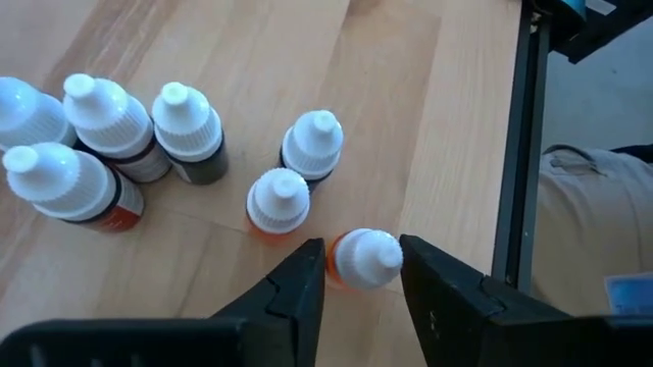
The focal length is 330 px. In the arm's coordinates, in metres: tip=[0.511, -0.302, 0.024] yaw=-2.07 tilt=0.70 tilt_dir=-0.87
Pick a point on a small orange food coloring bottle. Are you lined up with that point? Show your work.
Small orange food coloring bottle: pixel (364, 258)
Going straight down, the gripper lands at: (359, 245)
Offset right in the picture ≈ -0.008 m
Offset up in the picture ≈ -0.006 m
Picture right, in the arm's axes = (cos(yaw), sin(yaw)) = (cos(-2.07), sin(-2.07)) = (-0.479, -0.878)
Picture up, in the arm's axes = (-sin(yaw), cos(yaw)) = (0.878, -0.479)
Move = offset right × picture right + offset up × picture up = -0.008 × (-0.479, -0.878) + (-0.006) × (0.878, -0.479) = (-0.001, 0.010) m
New position = tip + move = (0.511, -0.302) + (-0.001, 0.010) = (0.510, -0.292) m
Distance to move = √((-0.001)² + 0.010²) = 0.010 m
Lined up (within 0.02 m)? 0.010 < 0.02, so yes
